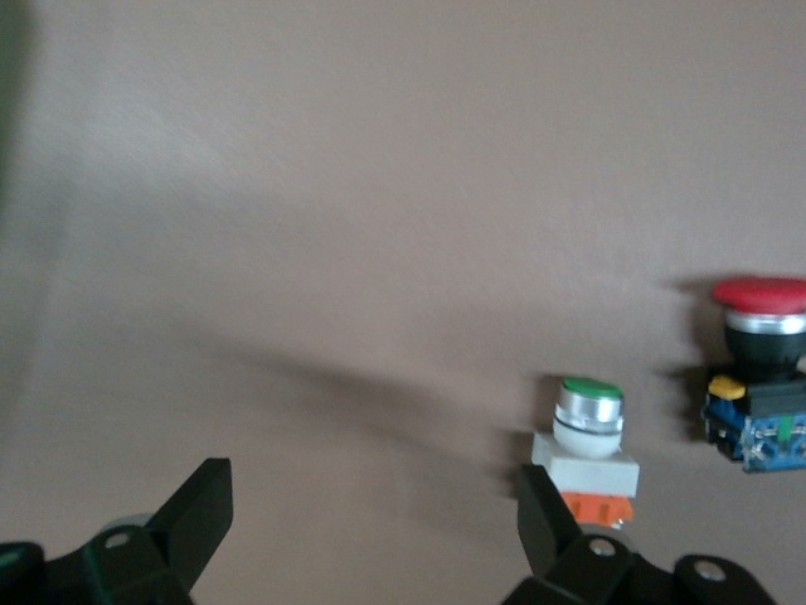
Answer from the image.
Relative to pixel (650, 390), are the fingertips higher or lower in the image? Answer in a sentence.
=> In the image, the fingertips appear lower than pixel (650, 390).
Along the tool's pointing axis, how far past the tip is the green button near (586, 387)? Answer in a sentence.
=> Along the gripper's pointing direction, the green button near (586, 387) lies ahead of the fingertips by 46 mm.
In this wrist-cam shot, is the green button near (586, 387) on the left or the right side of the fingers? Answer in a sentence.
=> From the hand's current position, the green button near (586, 387) is to the right.
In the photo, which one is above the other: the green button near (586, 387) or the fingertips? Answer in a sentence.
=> The green button near (586, 387) appears above the fingertips in the photo.
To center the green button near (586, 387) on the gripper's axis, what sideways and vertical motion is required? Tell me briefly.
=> It's 87 mm to the right and 24 mm up.
